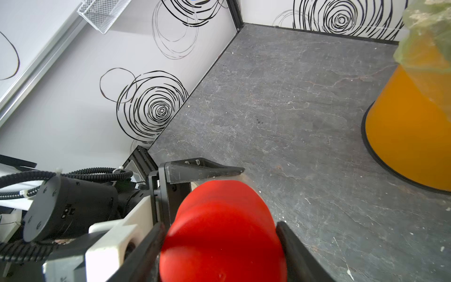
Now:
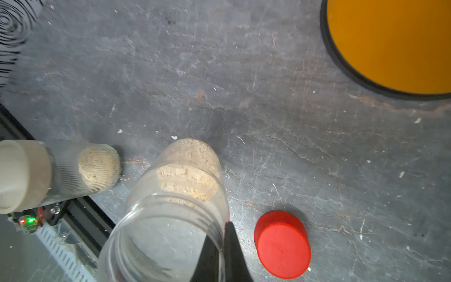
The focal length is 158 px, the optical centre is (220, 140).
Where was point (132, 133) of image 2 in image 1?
hidden
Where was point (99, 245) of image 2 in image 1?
hidden
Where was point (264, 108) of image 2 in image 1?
[324, 182]
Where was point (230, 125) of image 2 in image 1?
[299, 189]
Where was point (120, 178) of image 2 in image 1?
hidden
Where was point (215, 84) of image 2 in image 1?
[288, 161]
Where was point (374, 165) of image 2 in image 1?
[417, 237]
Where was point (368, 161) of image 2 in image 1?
[412, 233]
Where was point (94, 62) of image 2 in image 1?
[209, 138]
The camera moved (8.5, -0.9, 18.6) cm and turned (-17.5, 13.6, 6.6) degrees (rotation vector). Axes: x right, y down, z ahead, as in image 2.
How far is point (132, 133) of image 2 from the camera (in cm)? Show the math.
In image 1: hidden, so can't triangulate
Estimated depth ≈ 29.6 cm
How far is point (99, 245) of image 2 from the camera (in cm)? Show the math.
In image 1: hidden, so can't triangulate
Estimated depth ≈ 29.8 cm
